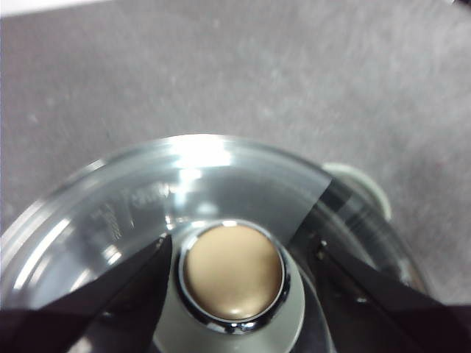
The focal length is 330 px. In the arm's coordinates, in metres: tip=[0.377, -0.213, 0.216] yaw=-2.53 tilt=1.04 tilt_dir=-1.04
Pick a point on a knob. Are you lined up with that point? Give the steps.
Knob: at (233, 272)
Spot straight below the gripper: (240, 247)
Gap right in the image ≈ -0.002 m
Gap up in the image ≈ -0.010 m
Image right, in the arm's axes = (cos(yaw), sin(yaw)) = (cos(-2.53), sin(-2.53)) = (-0.819, -0.574)
Image up, in the arm's axes = (-sin(yaw), cos(yaw)) = (0.574, -0.819)
Move = gap right × image right + gap up × image up = -0.002 × (-0.819, -0.574) + (-0.010) × (0.574, -0.819) = (-0.004, 0.009) m
Target = tip + move = (0.377, -0.213) + (-0.004, 0.009) = (0.373, -0.204) m
Distance to move = √((-0.004)² + 0.009²) = 0.010 m
Lined up (within 0.02 m)? 0.010 < 0.02, so yes
